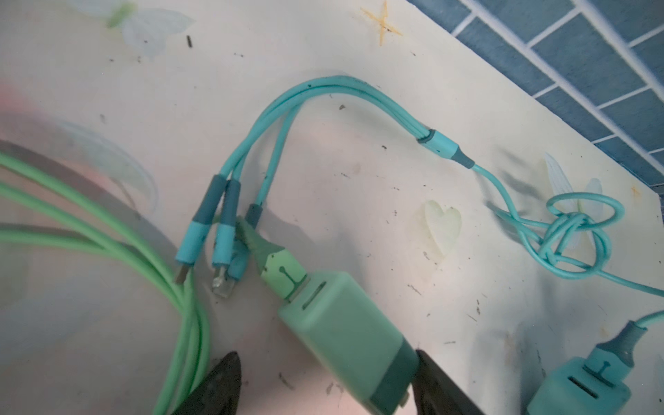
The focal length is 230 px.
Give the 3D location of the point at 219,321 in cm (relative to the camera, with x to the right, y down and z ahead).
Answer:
(-4.4, 3.7, 9.8)

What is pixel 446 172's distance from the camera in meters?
0.164

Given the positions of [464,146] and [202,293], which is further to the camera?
[464,146]

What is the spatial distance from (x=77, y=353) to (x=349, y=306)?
96 millimetres

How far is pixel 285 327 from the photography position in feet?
0.354

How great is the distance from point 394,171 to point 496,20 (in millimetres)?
181

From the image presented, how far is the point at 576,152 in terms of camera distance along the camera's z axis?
0.242 m

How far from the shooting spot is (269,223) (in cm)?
11.2

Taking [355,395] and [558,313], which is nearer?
[355,395]

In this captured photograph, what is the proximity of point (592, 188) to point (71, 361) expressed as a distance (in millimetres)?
412

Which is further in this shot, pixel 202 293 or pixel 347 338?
pixel 202 293

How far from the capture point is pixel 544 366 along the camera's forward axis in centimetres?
17.4

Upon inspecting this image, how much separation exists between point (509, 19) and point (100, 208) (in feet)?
1.025

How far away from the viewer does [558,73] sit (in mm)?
233

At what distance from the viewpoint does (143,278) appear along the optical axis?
0.298ft

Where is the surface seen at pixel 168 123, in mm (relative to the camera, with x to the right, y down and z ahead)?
(-68, -42, 102)

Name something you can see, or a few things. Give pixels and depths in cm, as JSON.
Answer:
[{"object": "pale green charger plug", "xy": [345, 334], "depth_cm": 7.7}]

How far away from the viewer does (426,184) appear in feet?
0.508
